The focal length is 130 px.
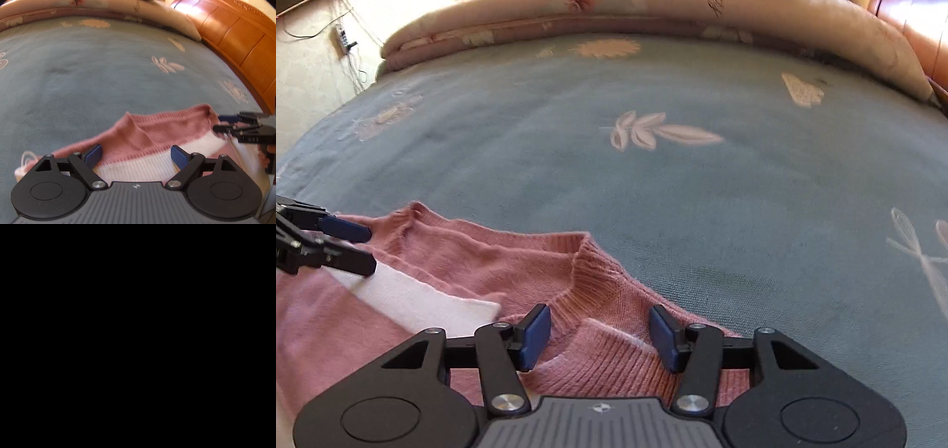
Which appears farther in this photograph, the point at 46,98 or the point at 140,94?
the point at 140,94

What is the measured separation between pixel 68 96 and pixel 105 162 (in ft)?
0.387

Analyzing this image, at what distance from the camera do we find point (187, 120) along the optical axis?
220 millimetres

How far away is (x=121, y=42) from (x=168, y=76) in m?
0.191

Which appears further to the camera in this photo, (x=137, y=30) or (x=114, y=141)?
(x=137, y=30)

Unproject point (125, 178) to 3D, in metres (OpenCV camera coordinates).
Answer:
(-0.011, 0.062, 0.119)

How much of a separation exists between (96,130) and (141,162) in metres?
0.069

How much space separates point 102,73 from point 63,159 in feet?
0.606

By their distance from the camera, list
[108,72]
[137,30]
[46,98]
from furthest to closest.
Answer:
[137,30] > [108,72] > [46,98]

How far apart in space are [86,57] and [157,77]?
16.7 cm

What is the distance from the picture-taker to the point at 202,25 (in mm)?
819

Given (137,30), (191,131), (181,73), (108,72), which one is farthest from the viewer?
(137,30)

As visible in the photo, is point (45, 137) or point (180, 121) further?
point (180, 121)

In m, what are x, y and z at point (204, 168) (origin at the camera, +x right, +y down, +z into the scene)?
(0.057, 0.044, 0.093)

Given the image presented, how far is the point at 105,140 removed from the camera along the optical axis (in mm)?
148

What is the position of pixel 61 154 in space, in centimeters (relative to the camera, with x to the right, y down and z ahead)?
(-8.1, 4.0, 11.6)

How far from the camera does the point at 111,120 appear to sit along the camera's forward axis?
0.575ft

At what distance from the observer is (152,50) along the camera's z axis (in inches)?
14.71

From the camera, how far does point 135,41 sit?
1.260ft

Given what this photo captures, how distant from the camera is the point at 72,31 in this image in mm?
320

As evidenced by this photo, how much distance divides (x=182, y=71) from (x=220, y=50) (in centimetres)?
72.8

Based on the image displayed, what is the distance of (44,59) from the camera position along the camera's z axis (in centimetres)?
20.7

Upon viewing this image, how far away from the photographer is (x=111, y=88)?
0.706 ft
